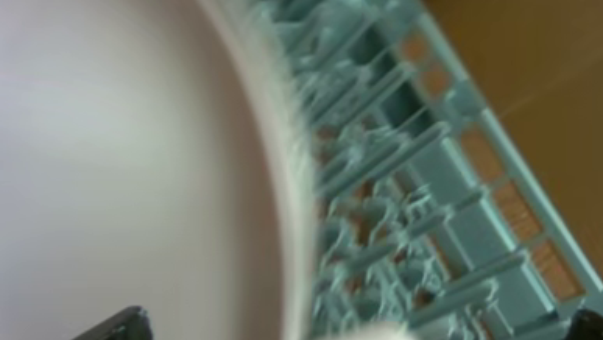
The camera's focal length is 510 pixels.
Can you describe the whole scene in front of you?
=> A smooth, pale, rounded object that looks like a plate fills the left side of the view, close to the camera and blurry. Beside it is a grey-green rack with bars and an open lattice base, resting on a brown surface. Small dark parts, probably the gripper's tips, show at the bottom left and right.
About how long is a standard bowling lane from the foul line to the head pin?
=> About 18 metres (60 feet)
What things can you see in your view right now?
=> I can see a large pale plate-like object, a grey-green rack with rows of bars, and a brown surface.
Distance of pixel (131, 95) from the lens? Use a full sentence.
=> Pixel (131, 95) has a depth from the camera of 5.7 in.
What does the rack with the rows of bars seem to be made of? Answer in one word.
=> Plastic
